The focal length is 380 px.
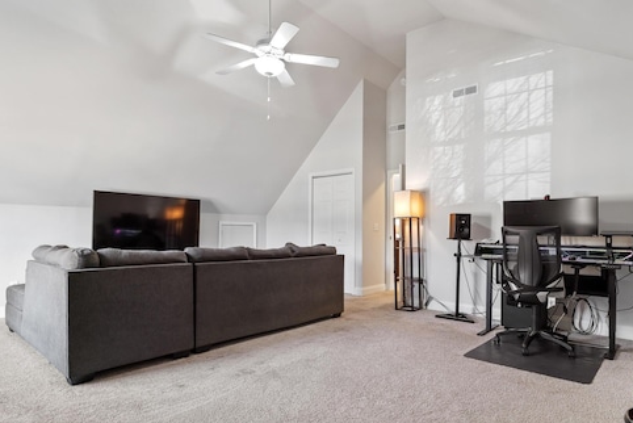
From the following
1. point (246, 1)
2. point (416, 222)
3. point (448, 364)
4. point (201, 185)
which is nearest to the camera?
point (448, 364)

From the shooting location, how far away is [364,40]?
5968 mm

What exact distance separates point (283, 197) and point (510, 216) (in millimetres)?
4402

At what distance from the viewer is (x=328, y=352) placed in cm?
325

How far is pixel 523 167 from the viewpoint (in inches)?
174

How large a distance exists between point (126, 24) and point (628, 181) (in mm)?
5348

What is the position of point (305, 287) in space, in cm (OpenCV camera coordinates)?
(-12, 83, 417)

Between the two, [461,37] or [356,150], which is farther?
[356,150]

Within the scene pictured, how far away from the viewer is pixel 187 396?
2.41 metres

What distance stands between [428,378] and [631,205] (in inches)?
113

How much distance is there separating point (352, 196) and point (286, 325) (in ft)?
9.99

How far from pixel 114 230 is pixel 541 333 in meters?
5.37

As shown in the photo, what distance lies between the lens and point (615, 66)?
3.86 m

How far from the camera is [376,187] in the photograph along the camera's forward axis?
6653mm

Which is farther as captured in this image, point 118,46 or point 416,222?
point 416,222

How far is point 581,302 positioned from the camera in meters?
3.98

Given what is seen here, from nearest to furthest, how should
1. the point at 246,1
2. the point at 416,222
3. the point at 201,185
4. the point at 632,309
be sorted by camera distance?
1. the point at 632,309
2. the point at 246,1
3. the point at 416,222
4. the point at 201,185

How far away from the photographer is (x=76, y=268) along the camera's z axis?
2.72m

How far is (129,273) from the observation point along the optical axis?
2.91 metres

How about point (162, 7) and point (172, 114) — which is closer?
point (162, 7)

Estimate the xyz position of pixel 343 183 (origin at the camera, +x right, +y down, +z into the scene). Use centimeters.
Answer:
(48, -48, 666)

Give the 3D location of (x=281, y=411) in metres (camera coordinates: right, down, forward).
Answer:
(-0.20, 1.16, 2.18)

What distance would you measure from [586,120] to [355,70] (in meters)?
3.51
